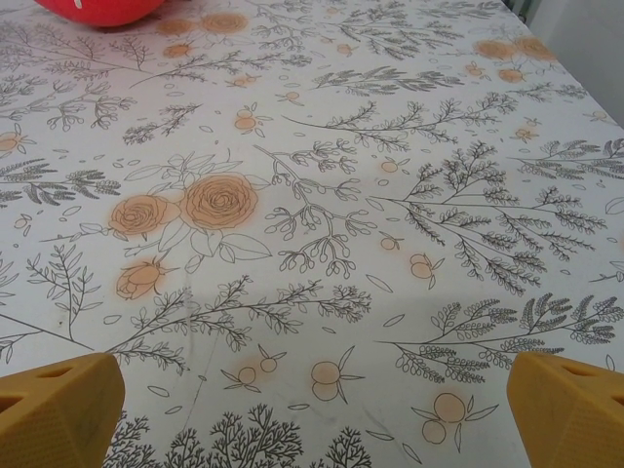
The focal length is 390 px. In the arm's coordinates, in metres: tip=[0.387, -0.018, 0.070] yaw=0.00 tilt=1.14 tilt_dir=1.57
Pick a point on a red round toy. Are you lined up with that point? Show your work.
Red round toy: at (111, 19)
Spot straight below the gripper: (313, 426)
Error right in the image ≈ -0.151 m
Error up in the image ≈ 0.272 m
Image right, in the arm's axes = (cos(yaw), sin(yaw)) = (cos(0.00), sin(0.00)) = (1.000, 0.000)
Image up, in the arm's axes = (-sin(yaw), cos(yaw)) = (0.000, 1.000)
Move = error right × image right + error up × image up = -0.151 × (1.000, 0.000) + 0.272 × (0.000, 1.000) = (-0.151, 0.272) m
Target = tip + move = (0.387, -0.018) + (-0.151, 0.272) = (0.236, 0.254) m
Distance to move = √((-0.151)² + 0.272²) = 0.311 m
Lined up (within 0.02 m)? 0.311 ≥ 0.02, so no
